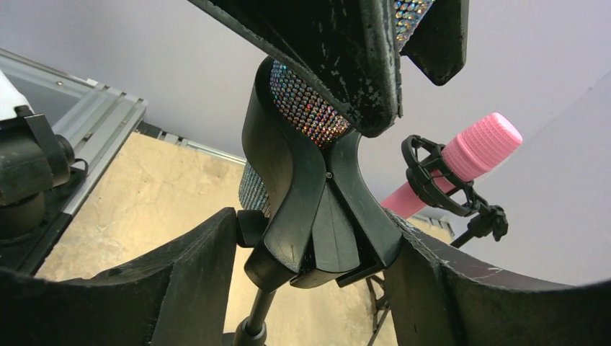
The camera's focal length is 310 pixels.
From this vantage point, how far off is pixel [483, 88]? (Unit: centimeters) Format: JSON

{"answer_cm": 58.0}

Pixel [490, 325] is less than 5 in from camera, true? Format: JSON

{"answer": true}

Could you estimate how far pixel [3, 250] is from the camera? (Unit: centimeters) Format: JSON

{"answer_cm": 31.7}

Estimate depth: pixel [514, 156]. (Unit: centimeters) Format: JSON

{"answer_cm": 68.4}

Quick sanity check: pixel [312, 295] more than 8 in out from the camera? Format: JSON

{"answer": true}

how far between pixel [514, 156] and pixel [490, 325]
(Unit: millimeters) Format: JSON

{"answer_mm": 752}

